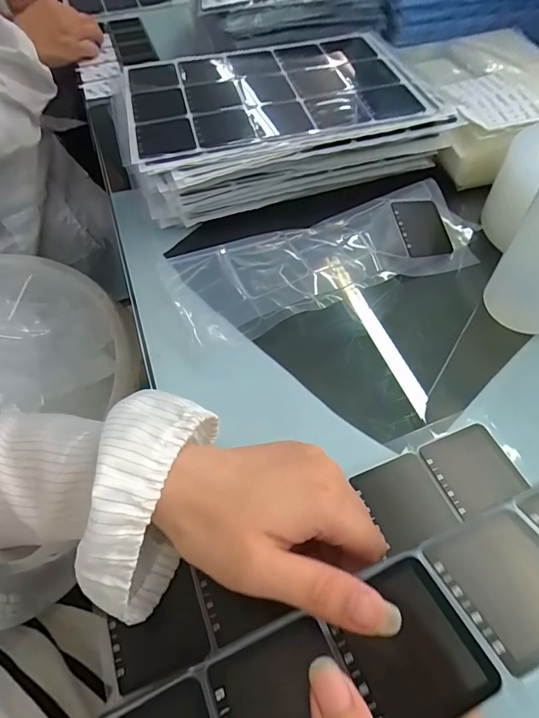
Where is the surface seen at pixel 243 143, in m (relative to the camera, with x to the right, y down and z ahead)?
(-0.022, -0.185, 0.374)

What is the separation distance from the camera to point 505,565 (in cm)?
18.9

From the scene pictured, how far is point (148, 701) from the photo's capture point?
0.570 ft

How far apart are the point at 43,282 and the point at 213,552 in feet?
1.95

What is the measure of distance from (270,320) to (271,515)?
0.597 feet

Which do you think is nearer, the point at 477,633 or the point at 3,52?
the point at 477,633

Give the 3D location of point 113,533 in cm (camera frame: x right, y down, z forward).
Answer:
(-7.2, 8.1, 20.2)

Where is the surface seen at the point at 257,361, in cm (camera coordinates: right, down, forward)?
(-0.9, 0.2, 33.9)

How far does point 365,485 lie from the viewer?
10.88 inches

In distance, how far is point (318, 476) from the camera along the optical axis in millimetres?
219

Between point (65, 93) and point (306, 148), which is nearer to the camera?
point (306, 148)

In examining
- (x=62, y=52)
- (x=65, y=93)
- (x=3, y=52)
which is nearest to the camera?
(x=3, y=52)

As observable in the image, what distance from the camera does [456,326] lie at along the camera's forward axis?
0.42m

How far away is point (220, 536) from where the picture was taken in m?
0.20

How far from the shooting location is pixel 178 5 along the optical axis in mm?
736

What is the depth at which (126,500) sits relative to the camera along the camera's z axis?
0.20m

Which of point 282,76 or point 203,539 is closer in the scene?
point 203,539

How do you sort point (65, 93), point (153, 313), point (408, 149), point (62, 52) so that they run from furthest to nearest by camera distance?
point (65, 93)
point (62, 52)
point (408, 149)
point (153, 313)

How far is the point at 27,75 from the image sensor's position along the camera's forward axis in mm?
583

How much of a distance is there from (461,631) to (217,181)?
36.1cm

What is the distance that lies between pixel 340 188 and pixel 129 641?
1.343ft

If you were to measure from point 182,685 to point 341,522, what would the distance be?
3.68 inches

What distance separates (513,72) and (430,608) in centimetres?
51.9
